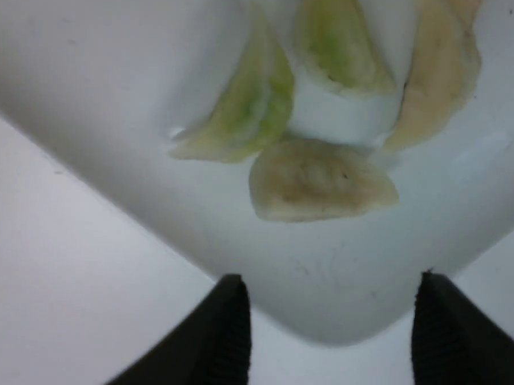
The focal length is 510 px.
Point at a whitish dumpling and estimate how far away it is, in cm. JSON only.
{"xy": [322, 182], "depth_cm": 18.5}
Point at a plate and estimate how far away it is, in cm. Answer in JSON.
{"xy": [99, 88], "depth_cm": 16.9}
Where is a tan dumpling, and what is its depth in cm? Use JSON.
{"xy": [441, 88], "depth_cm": 18.1}
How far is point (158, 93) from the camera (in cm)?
17.3
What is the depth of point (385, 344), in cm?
24.3
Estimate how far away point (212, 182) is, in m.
0.19
